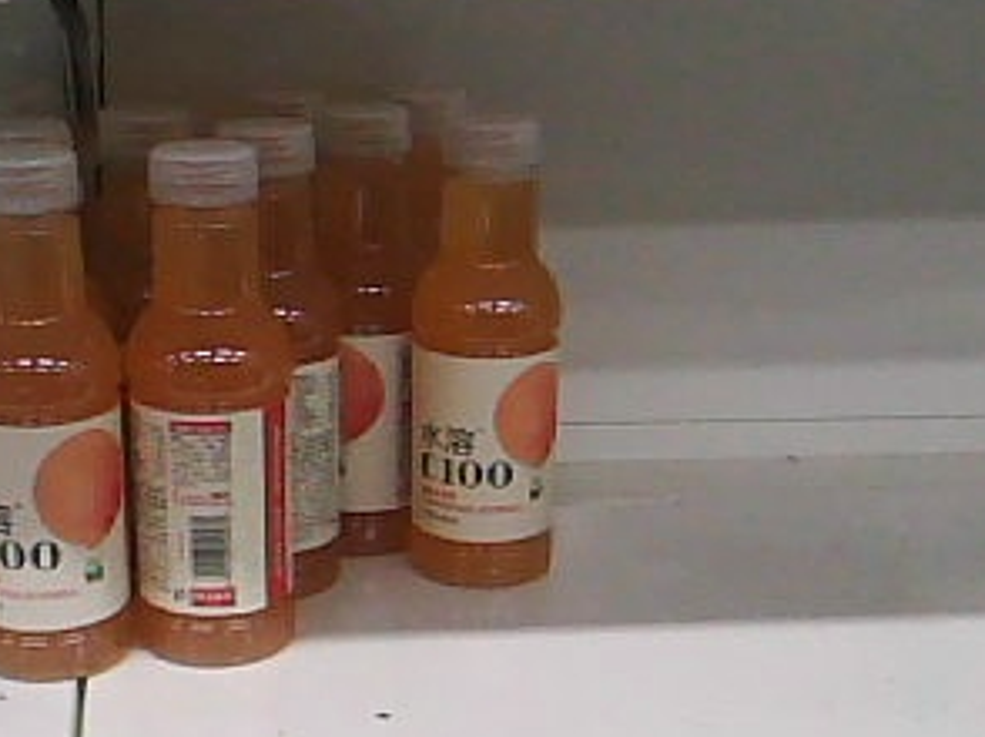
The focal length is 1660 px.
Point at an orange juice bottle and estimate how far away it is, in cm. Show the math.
Pixel: (484, 299)
Endpoints: (481, 585), (490, 119)
Size in pixels = sqrt((490 - 481)**2 + (585 - 119)**2) = 466 px
Real size ~ 19.6 cm
Depth = focal length * real size / size in pixels = 1660 * 19.6 / 466 = 69.8 cm
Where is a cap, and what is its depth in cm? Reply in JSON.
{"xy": [283, 142], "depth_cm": 64.8}
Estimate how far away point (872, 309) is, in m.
0.868
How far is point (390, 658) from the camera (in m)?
0.663
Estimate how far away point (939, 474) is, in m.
0.862
